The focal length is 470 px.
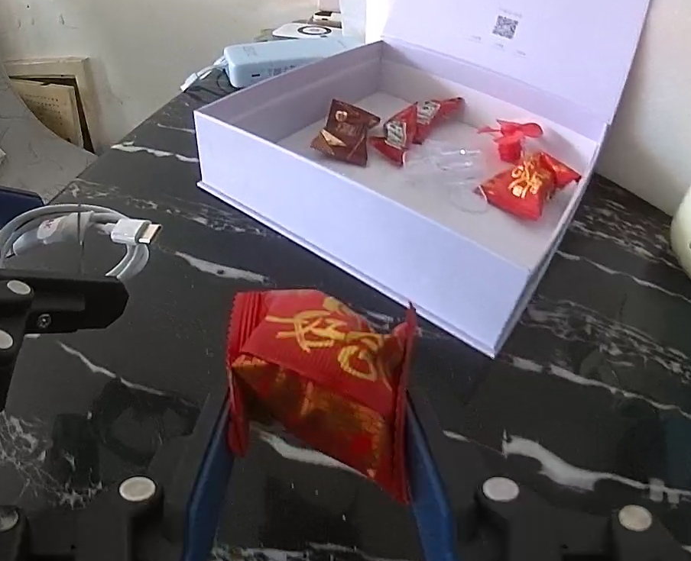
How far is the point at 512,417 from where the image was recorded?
0.684 feet

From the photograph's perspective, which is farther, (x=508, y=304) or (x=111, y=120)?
(x=111, y=120)

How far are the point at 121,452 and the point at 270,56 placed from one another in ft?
1.298

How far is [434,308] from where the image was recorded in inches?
9.42

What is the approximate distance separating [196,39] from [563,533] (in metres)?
0.819

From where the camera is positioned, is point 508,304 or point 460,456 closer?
point 460,456

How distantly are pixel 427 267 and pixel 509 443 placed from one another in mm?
93

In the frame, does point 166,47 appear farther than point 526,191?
Yes

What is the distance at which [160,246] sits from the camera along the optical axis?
0.892 ft

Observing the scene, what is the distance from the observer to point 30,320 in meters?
0.107

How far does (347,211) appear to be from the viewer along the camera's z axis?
0.239 meters

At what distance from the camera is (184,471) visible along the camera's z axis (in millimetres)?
77

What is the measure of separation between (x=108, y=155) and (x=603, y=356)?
1.271 ft

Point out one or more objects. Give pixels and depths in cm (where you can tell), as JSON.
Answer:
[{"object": "candies", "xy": [387, 130], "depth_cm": 34.5}, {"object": "white gift box", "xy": [357, 221], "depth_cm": 23.9}, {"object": "white cable", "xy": [66, 236]}, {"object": "table", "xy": [586, 420], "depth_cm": 20.8}]

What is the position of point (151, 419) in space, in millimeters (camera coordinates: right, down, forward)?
(-87, 64, 194)

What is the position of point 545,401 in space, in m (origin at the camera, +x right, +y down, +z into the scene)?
(0.101, 0.061, 0.216)

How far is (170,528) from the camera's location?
6.5cm

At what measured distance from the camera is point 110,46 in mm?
733
